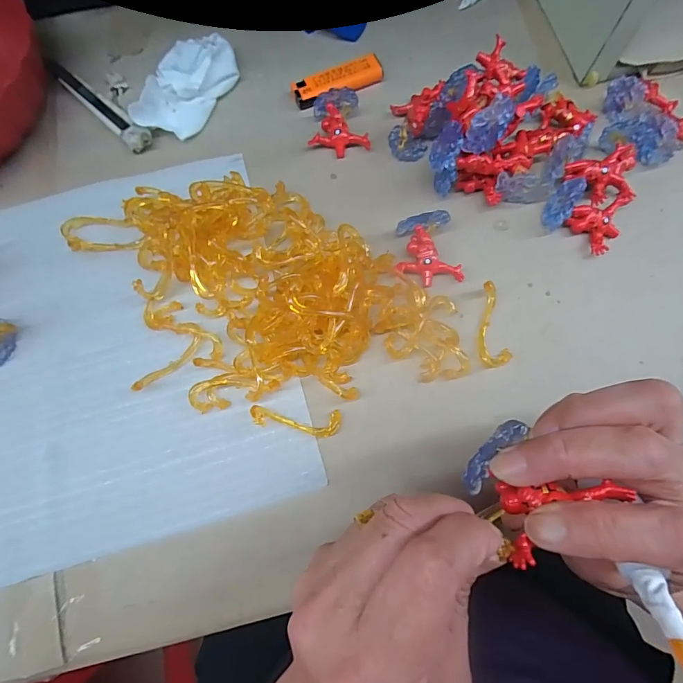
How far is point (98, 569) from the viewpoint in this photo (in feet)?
0.798

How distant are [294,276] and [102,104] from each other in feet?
0.833

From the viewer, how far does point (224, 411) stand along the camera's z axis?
26.5 centimetres

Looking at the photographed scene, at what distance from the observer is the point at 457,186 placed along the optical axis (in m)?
0.304

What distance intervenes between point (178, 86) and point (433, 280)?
0.274m

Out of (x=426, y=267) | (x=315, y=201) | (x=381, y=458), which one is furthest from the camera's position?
(x=315, y=201)

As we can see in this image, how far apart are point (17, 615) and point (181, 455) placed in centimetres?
13.0

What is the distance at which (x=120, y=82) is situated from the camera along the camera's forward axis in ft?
1.189

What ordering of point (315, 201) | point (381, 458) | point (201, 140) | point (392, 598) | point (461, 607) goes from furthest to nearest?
point (201, 140)
point (315, 201)
point (381, 458)
point (461, 607)
point (392, 598)

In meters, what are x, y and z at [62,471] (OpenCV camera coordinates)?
(-0.182, 0.085, 0.256)

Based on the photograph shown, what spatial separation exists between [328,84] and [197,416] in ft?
0.982

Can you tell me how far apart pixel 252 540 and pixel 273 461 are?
49mm

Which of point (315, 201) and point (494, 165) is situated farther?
point (315, 201)

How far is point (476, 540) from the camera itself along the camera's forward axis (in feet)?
0.432

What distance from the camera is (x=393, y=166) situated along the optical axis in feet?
1.068

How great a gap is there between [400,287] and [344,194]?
3.89 inches

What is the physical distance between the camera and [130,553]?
0.804ft

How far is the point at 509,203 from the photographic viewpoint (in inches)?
12.09

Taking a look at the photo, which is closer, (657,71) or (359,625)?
(359,625)

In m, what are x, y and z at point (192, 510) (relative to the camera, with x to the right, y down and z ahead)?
(-0.095, 0.108, 0.251)

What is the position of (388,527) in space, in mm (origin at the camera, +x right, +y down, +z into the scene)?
(17, 66, 139)

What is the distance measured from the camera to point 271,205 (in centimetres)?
29.3

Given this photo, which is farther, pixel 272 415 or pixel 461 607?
pixel 272 415
